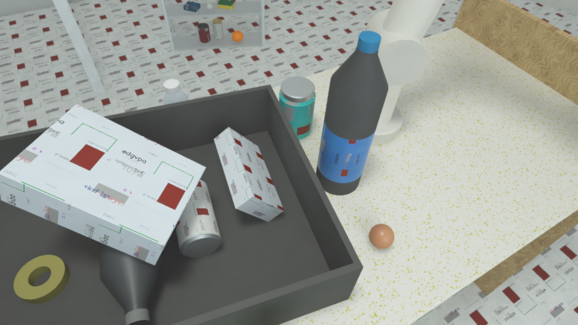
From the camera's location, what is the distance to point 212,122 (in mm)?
729

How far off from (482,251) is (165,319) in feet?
1.760

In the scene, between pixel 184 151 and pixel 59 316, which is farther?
pixel 184 151

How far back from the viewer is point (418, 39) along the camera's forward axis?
0.623m

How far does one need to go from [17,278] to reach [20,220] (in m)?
0.126

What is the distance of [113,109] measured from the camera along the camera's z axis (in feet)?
6.683

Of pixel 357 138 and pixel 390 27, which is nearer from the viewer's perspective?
pixel 357 138

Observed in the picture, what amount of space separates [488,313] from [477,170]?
93.3 centimetres

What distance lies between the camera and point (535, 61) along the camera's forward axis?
3.140 feet

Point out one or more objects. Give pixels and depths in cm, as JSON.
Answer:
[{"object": "bottle", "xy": [351, 117], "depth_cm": 54.7}, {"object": "can", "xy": [198, 225], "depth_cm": 57.2}, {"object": "jar", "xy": [298, 104], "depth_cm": 71.1}, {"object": "box", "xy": [102, 183], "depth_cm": 48.2}]

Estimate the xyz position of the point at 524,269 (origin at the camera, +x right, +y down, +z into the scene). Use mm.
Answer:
(983, 445, 1524)

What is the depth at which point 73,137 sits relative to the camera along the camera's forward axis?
504 mm

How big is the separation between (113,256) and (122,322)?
106 millimetres

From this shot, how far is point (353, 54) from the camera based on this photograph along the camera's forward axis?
513 mm

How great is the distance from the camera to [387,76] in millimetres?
666

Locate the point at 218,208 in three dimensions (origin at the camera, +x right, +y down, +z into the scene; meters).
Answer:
(-0.129, 0.084, 0.670)

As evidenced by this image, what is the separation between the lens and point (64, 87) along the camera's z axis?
2142mm

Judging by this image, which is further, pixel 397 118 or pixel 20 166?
pixel 397 118
